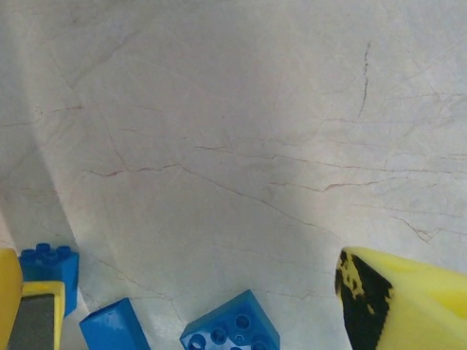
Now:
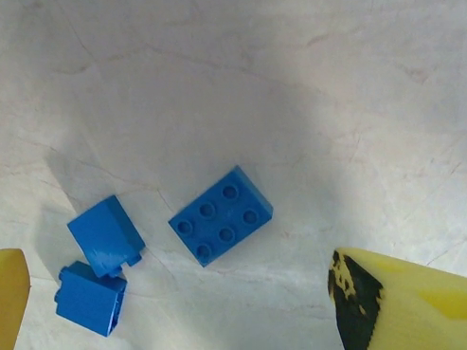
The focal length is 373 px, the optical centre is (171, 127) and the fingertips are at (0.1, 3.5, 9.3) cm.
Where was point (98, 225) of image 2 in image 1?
[110, 329]
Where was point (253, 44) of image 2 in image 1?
[275, 179]
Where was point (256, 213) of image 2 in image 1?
[264, 345]
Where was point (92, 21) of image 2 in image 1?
[129, 132]
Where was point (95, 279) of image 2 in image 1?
out of view
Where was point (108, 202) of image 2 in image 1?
[120, 305]
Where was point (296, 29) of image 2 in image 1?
[315, 174]
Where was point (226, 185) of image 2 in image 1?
[240, 314]
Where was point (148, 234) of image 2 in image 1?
[155, 342]
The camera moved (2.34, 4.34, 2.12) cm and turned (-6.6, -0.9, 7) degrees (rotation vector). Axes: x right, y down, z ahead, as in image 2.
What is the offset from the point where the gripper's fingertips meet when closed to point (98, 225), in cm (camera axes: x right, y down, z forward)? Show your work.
In image 1: (110, 329)
Lens distortion: small
Without the rotation = (110, 329) rotated by (6.6, 0.9, -7) degrees = (140, 281)
Disparity in y = 281 - 225 = 56 px
Pixels from centre = 281 - 127 = 154 px
Depth = (focal length · move down - pixels from centre · move ahead) / disparity = (373 · 4.34 - 154 · 2.12) / 56 = (1618.82 - 326.48) / 56 = 1292.34 / 56 = 23.1 cm
Right of the camera = (x - centre x) · depth / focal length = (98 - 171) · 23.1 / 373 = -4.5 cm
Down from the camera = (y - centre y) · depth / focal length = (225 - 127) · 23.1 / 373 = 6.1 cm
From the fingertips = (right, down, depth) - fingertips = (-4.5, 6.1, 23.1) - (0.1, 3.5, 9.3) = (-4.6, 2.6, 13.8) cm
Between the fingers? no
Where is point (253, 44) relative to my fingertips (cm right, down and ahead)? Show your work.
In image 1: (275, 179)
Lens distortion: small
Without the rotation = (275, 179) rotated by (6.6, 0.9, -7) degrees = (283, 123)
Disparity in y = 123 - 44 = 79 px
Pixels from centre = 123 - 127 = -4 px
Depth = (focal length · move down - pixels from centre · move ahead) / disparity = (373 · 4.34 - (-4) · 2.12) / 79 = (1618.82 - (-8.48)) / 79 = 1627.3 / 79 = 20.6 cm
Right of the camera = (x - centre x) · depth / focal length = (253 - 171) · 20.6 / 373 = 4.5 cm
Down from the camera = (y - centre y) · depth / focal length = (44 - 127) · 20.6 / 373 = -4.6 cm
From the fingertips = (right, down, depth) - fingertips = (4.5, -4.6, 20.6) - (0.1, 3.5, 9.3) = (4.4, -8.1, 11.3) cm
Between the fingers? no
